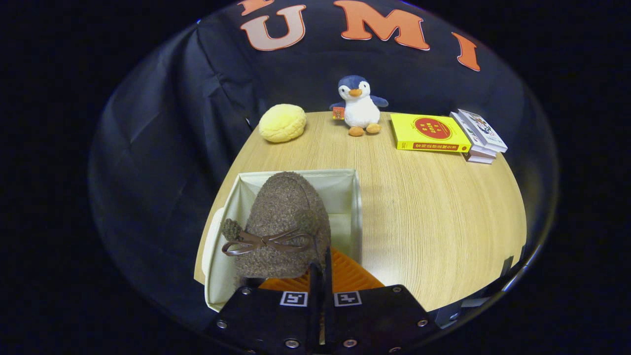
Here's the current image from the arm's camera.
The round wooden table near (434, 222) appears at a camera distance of 0.297 meters.
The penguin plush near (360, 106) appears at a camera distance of 0.433 meters.
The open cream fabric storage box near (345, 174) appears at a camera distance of 0.212 meters.
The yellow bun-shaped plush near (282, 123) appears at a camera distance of 0.456 meters.
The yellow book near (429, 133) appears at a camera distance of 0.397 meters.
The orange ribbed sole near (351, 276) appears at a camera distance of 0.094 meters.
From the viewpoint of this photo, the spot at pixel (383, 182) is 0.384 meters away.
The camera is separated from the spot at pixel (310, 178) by 0.222 meters.
